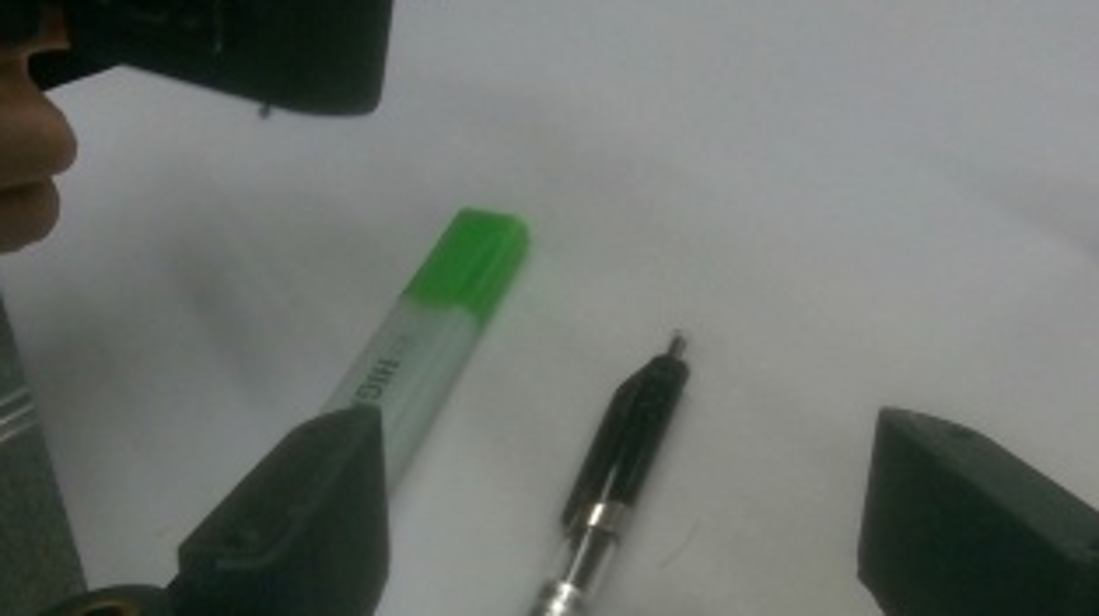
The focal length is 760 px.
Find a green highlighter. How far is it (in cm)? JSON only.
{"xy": [411, 362], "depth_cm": 19.3}
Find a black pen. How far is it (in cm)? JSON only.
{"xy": [631, 432], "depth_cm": 17.9}
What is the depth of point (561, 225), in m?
0.24
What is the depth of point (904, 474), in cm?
8.9
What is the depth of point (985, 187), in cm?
22.9
